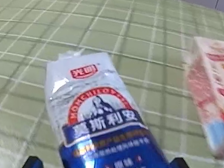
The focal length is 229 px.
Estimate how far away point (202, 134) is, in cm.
16.5
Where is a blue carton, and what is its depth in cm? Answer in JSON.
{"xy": [100, 131], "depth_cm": 11.4}
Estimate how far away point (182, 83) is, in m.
0.20
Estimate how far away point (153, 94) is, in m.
0.19
